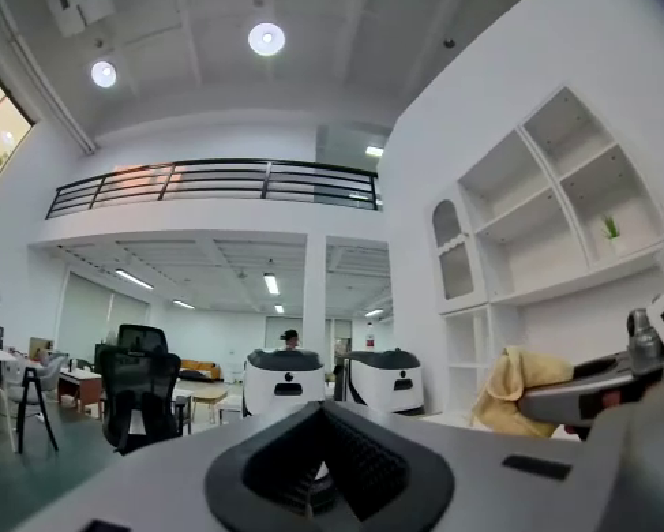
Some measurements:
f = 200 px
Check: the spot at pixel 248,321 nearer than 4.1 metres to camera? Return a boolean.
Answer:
False
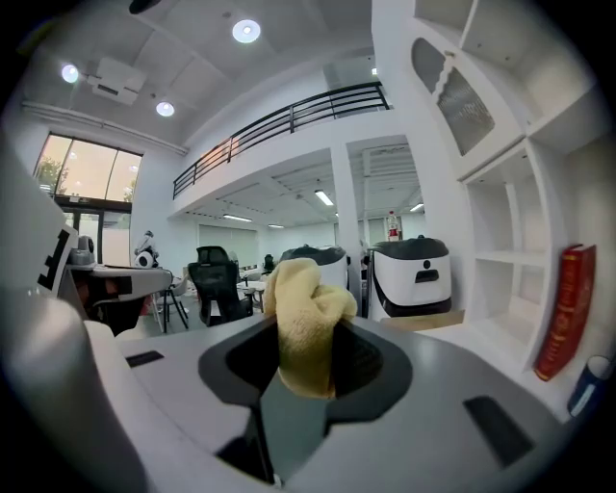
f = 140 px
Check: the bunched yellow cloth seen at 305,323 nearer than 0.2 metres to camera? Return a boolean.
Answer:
True
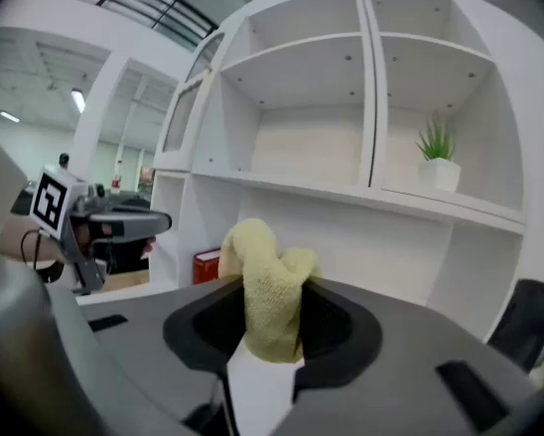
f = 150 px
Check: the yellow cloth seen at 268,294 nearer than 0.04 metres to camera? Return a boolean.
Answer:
False
